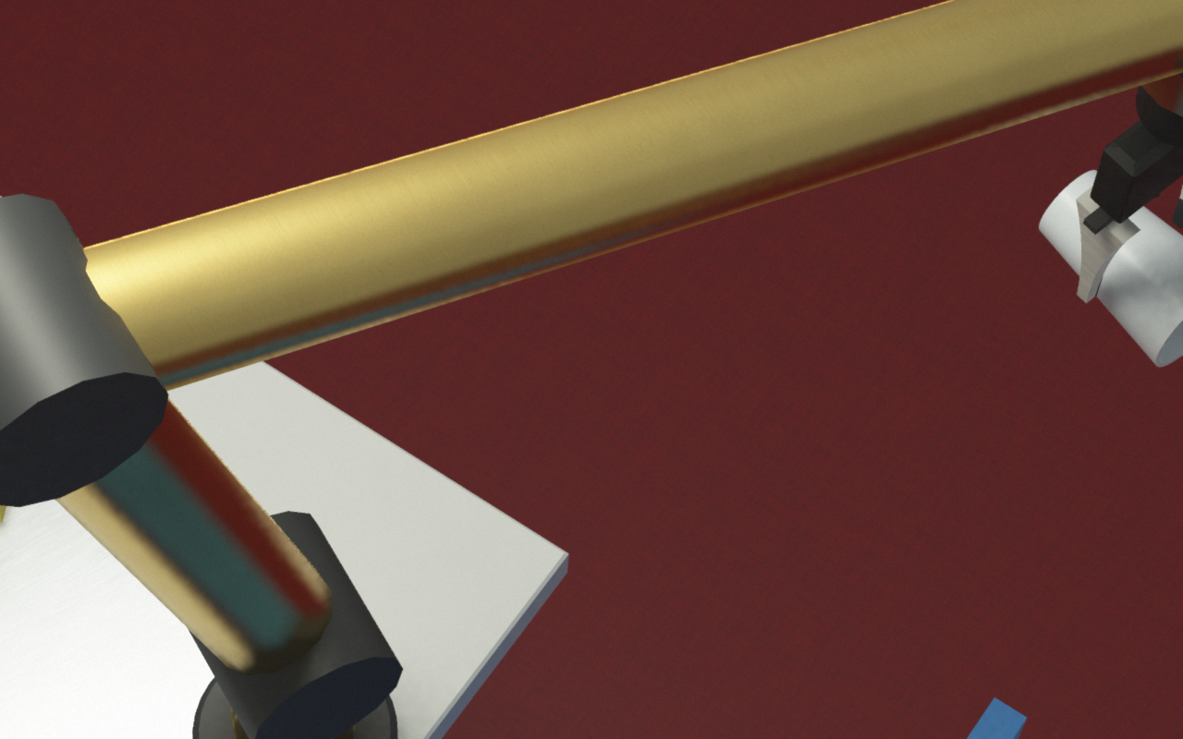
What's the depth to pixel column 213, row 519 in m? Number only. 1.50
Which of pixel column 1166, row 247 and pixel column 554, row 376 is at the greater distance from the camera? pixel column 554, row 376
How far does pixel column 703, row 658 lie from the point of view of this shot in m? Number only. 2.79
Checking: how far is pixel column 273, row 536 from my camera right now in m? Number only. 1.59
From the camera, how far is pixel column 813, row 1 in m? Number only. 3.12
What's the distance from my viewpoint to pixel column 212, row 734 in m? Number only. 1.83
